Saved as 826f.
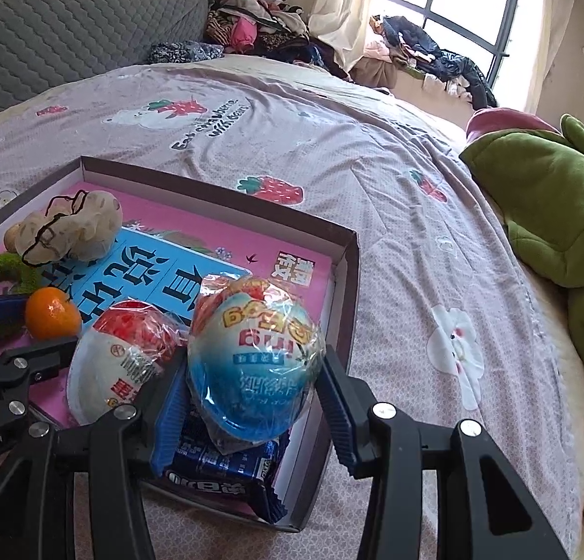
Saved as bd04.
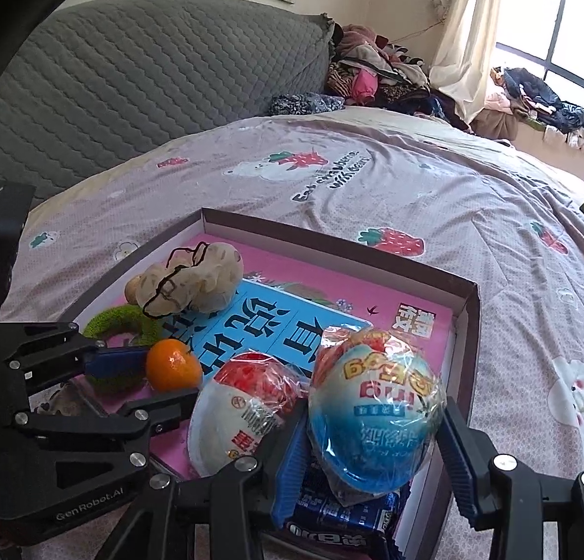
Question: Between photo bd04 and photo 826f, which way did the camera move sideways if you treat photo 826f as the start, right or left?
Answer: Left

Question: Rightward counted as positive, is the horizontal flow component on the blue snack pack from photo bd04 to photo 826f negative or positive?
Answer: Negative

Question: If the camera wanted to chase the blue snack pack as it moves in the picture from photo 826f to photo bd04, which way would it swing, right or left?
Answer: Right

